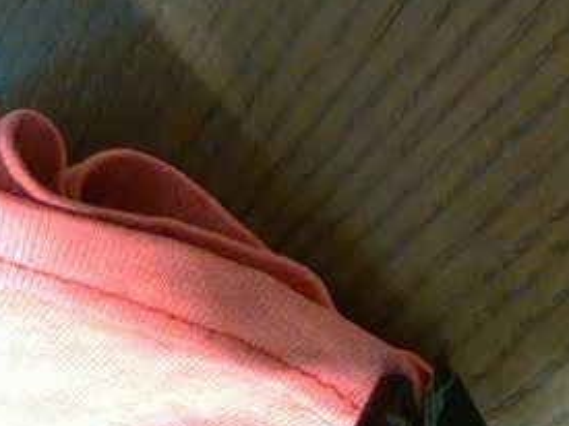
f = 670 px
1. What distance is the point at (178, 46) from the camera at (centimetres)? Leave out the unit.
9.7
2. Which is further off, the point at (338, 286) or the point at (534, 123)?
point at (338, 286)
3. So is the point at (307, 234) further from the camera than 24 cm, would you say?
nope
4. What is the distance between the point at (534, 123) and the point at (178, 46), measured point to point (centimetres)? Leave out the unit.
5.0
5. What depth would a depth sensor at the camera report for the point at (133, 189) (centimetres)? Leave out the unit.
10.1
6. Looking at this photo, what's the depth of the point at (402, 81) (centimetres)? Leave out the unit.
8.3
